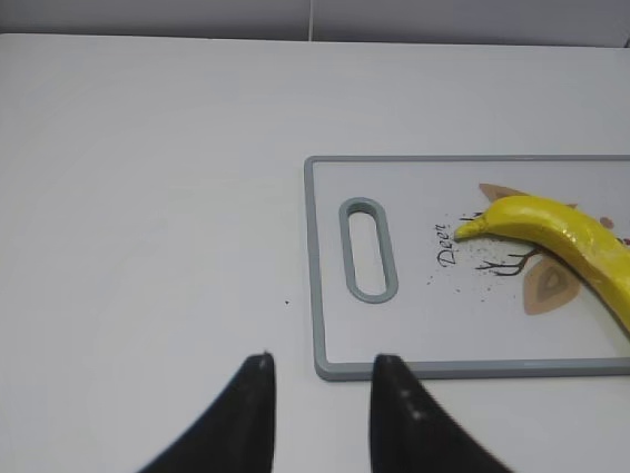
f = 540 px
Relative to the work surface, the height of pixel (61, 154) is 0 inches.
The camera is 14 inches above the work surface.
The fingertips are 9 inches off the work surface.
